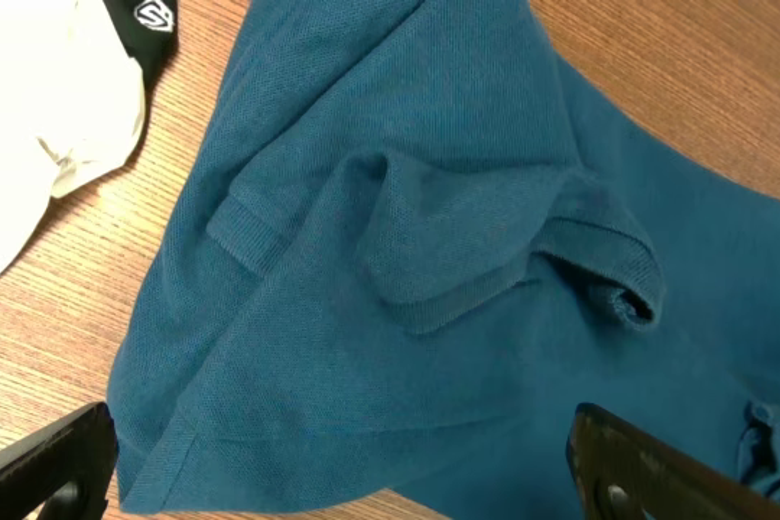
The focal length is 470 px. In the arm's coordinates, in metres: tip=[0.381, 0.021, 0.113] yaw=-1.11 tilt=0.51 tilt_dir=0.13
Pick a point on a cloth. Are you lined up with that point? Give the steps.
Cloth: pixel (16, 91)
Where the gripper would land: (295, 341)
Offset right in the image ≈ -0.109 m
Offset up in the image ≈ 0.099 m
Image right, in the arm's axes = (cos(yaw), sin(yaw)) = (cos(-1.11), sin(-1.11)) = (0.445, -0.896)
Image up, in the arm's axes = (-sin(yaw), cos(yaw)) = (0.896, 0.445)
Move = offset right * image right + offset up * image up = -0.109 * (0.445, -0.896) + 0.099 * (0.896, 0.445) = (0.040, 0.142) m
New position = tip + move = (0.381, 0.021) + (0.040, 0.142) = (0.421, 0.163) m
Distance to move = sqrt(0.040^2 + 0.142^2) = 0.148 m
Lined up (within 0.02 m)? 0.148 >= 0.02, so no
